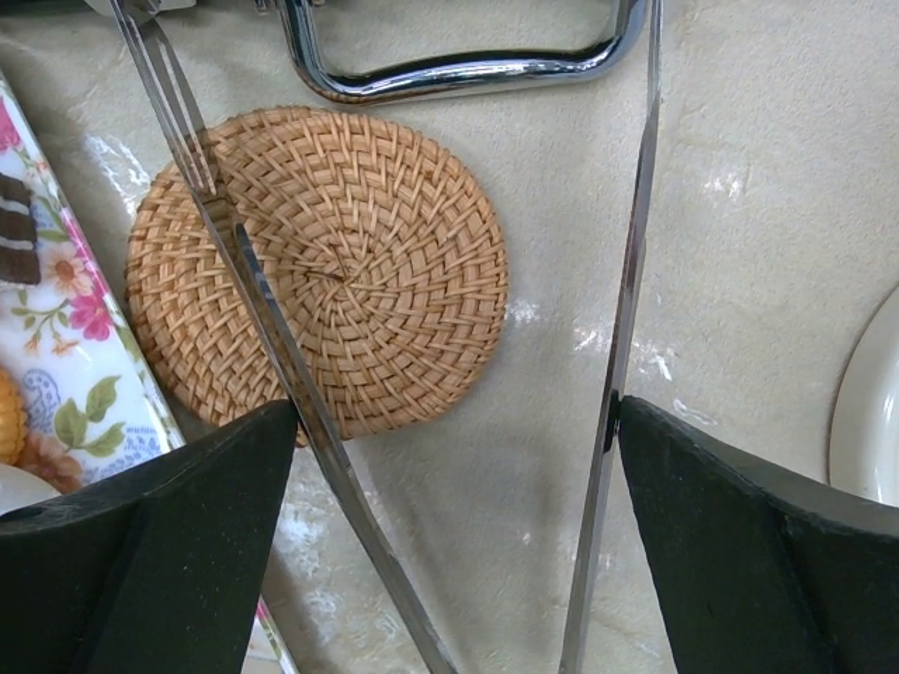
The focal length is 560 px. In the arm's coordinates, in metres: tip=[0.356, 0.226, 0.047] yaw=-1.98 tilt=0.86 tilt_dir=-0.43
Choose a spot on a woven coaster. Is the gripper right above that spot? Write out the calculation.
Woven coaster: at (316, 274)
Going straight down, the gripper lands at: (454, 403)
Offset right in the image ≈ -0.041 m
Offset up in the image ≈ 0.039 m
Image right, in the arm's axes = (cos(yaw), sin(yaw)) = (cos(-1.98), sin(-1.98)) = (-0.398, -0.917)
Image up, in the arm's axes = (-sin(yaw), cos(yaw)) = (0.917, -0.398)
Move = offset right × image right + offset up × image up = -0.041 × (-0.398, -0.917) + 0.039 × (0.917, -0.398) = (0.052, 0.022) m
New position = tip + move = (0.356, 0.226) + (0.052, 0.022) = (0.408, 0.248) m
Length of the move = √(0.052² + 0.022²) = 0.056 m
Lined up (within 0.02 m)? 0.056 ≥ 0.02, so no
